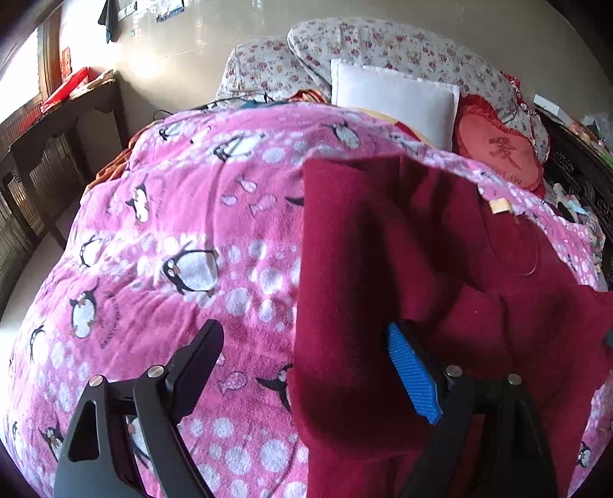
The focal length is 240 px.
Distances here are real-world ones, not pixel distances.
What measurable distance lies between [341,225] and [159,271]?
15.0 cm

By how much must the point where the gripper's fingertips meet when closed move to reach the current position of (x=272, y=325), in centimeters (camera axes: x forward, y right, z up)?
(2.7, -2.2, -1.2)

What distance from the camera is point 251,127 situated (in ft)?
0.749

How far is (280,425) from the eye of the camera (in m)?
0.123

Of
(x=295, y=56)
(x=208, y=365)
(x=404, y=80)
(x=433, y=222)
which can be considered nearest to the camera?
(x=208, y=365)

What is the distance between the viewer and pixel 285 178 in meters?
0.179

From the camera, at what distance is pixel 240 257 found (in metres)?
0.166

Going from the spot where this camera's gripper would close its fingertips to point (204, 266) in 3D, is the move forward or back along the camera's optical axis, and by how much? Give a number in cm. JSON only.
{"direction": "forward", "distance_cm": 3.5}

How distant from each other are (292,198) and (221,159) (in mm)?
88

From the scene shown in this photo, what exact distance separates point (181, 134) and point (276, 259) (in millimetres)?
292

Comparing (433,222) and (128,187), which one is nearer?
(433,222)

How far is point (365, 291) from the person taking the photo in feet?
0.373

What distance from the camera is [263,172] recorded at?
0.183 metres

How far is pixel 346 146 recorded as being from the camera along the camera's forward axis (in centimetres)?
23.5

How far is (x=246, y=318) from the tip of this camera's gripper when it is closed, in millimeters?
49

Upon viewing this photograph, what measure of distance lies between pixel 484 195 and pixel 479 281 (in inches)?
6.56

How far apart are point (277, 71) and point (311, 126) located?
1.893 ft

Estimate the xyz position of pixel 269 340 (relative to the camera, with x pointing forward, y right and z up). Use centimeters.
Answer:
(15.5, -2.5, -5.7)

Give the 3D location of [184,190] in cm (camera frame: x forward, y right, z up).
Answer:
(17.6, -10.3, 5.7)

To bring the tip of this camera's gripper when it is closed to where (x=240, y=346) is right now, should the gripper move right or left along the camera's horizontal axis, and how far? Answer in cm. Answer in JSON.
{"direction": "left", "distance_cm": 4.4}

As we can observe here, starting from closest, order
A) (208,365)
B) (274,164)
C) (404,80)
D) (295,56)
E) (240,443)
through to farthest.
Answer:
(208,365) < (240,443) < (274,164) < (404,80) < (295,56)

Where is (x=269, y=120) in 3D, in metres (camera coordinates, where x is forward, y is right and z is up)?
(0.235, -0.041, 0.157)

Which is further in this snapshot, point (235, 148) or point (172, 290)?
point (235, 148)

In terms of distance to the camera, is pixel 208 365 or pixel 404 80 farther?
pixel 404 80

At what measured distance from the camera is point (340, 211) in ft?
0.391

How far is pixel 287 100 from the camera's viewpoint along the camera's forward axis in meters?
0.566

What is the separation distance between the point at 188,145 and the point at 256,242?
19.8 centimetres
